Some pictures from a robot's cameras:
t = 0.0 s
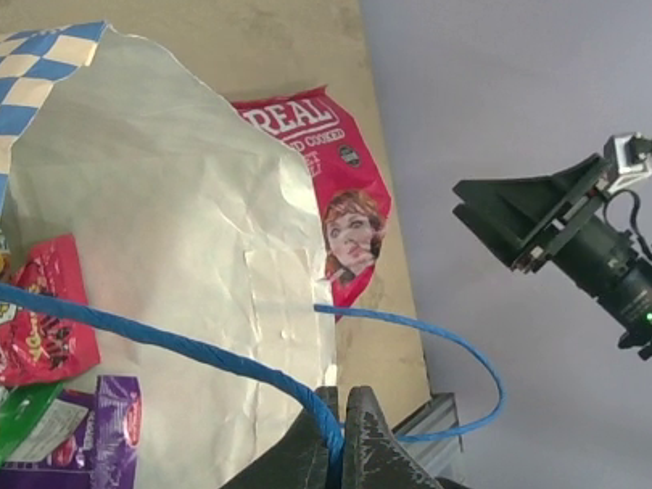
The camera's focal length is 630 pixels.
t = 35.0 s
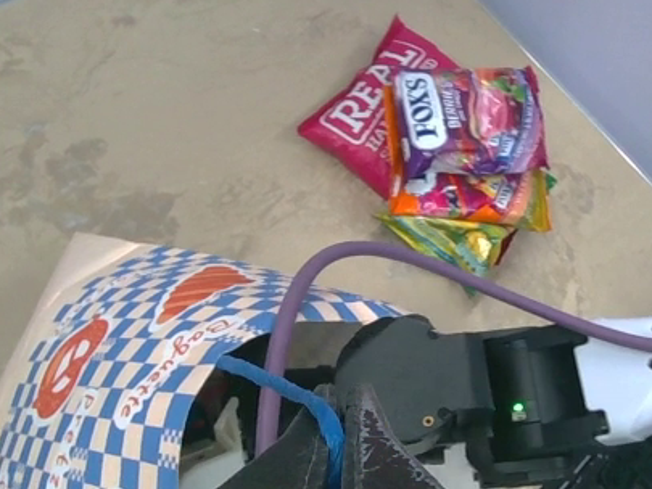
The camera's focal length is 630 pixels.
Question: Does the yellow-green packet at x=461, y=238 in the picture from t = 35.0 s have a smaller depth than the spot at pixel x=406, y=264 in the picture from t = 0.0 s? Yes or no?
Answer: Yes.

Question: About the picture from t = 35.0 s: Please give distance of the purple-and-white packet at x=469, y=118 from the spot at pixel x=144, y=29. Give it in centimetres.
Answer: Around 35.4 cm.

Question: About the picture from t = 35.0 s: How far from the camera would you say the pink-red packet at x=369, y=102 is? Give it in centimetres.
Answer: Around 64.4 cm.

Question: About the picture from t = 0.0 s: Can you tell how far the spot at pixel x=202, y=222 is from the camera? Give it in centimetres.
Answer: Around 38.7 cm.

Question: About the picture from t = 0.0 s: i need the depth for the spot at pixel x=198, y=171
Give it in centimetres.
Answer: Around 37.5 cm.

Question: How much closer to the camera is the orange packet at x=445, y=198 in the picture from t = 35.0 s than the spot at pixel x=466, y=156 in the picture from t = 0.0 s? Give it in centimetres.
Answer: 29.8 cm.

